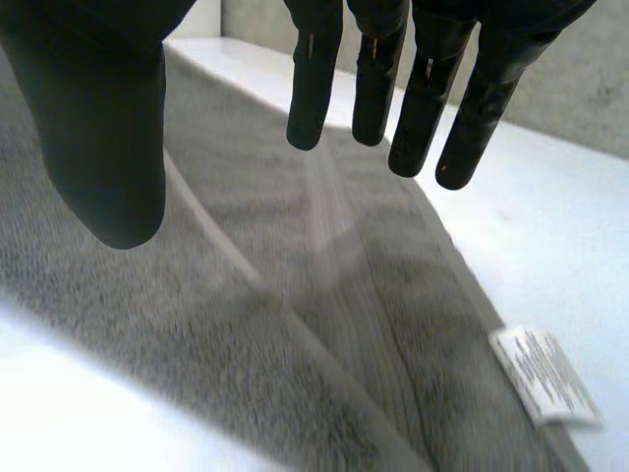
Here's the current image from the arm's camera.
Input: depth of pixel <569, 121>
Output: It's about 56.1 centimetres away.
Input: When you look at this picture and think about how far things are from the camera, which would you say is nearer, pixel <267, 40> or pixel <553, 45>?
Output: Pixel <553, 45> is in front.
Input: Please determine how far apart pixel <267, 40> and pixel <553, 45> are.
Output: Around 56.3 centimetres.
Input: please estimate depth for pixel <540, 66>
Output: Approximately 56.0 centimetres.
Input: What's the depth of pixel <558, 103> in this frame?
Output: I'd say 56.1 centimetres.
